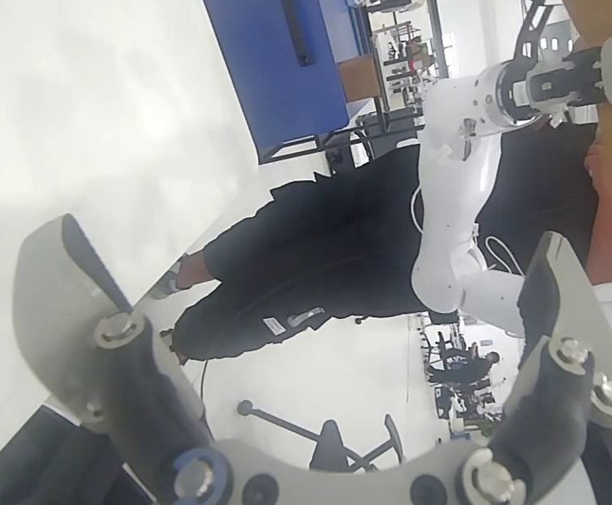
### how far past the point at (84,208) is the point at (218,198), depth-wise
21.0 cm

### Quick one: depth of the point at (142,193)?
43.8 cm

### Can you tell me whether the point at (180,300) or the point at (609,106) is closer to the camera?
the point at (609,106)

### What is the distance between the camera and the point at (470,9)?
581.7 cm

### Looking at this photo, what's the depth of the point at (119,18)?
43.4 cm

